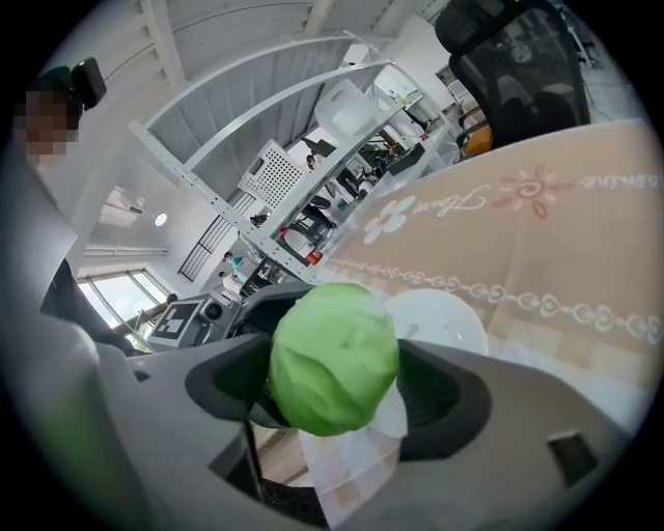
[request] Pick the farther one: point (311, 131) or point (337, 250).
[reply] Point (311, 131) is the farther one.
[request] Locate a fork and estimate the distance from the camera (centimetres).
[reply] There isn't a fork in this view.
